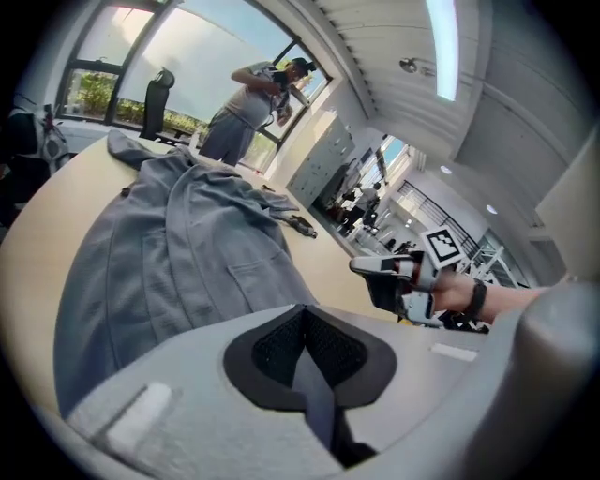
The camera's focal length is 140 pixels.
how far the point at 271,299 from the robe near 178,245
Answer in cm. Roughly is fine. 18 centimeters
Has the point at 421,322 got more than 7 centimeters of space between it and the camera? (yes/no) yes
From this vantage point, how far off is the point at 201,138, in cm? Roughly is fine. 152 centimeters
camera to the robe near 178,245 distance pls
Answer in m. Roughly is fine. 0.18 meters
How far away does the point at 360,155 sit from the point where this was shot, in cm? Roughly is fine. 323 centimeters
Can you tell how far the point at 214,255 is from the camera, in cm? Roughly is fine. 22 centimeters
